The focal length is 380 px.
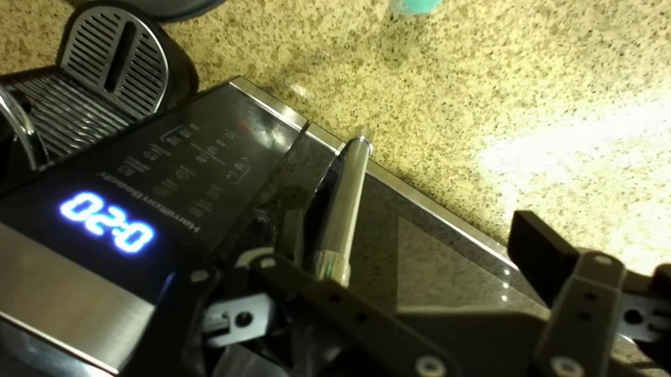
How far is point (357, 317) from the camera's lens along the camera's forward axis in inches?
3.39

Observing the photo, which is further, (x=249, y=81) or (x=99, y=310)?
(x=249, y=81)

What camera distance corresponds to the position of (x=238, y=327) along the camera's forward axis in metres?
0.114

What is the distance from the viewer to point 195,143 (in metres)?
0.230

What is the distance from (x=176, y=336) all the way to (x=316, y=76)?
0.305 meters

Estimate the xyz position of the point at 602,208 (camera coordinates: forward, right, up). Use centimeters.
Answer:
(37.4, 25.7, -1.8)

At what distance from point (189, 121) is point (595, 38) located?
321mm

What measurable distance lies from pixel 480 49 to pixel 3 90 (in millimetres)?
329

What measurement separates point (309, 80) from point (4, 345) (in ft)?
0.975

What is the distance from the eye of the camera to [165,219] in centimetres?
17.4

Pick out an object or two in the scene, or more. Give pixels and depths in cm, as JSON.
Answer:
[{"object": "handle", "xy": [345, 201], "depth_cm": 21.2}]

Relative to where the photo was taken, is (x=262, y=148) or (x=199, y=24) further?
(x=199, y=24)

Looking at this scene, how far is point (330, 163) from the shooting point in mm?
312

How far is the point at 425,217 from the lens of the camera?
333mm

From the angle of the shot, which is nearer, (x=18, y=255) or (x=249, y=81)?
(x=18, y=255)

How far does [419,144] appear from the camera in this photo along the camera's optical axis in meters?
0.372

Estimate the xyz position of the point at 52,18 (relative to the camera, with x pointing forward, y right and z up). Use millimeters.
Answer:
(369, -274, 164)

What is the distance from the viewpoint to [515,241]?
0.518 ft
